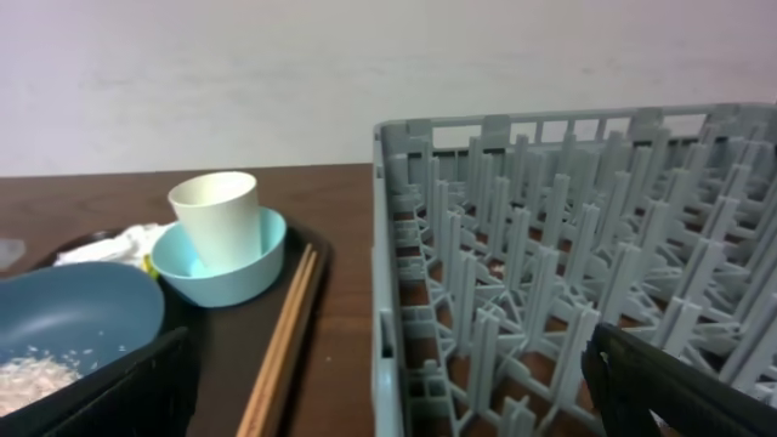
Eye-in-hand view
Operator: In a horizontally flipped print of this photo, which half, left or right, should you tell a friend to check for the part of the light-blue bowl at (211, 290)?
A. right
B. left
Robot: A
Operator: Would it be wrong to say the part of the light-blue bowl at (211, 290) is in the left half of the picture?
A. no
B. yes
Robot: A
Operator: If I flick the white napkin at (123, 249) sideways toward whichever left-or-right border of the image is closest, does it go left or right?
A. right
B. left
Robot: B
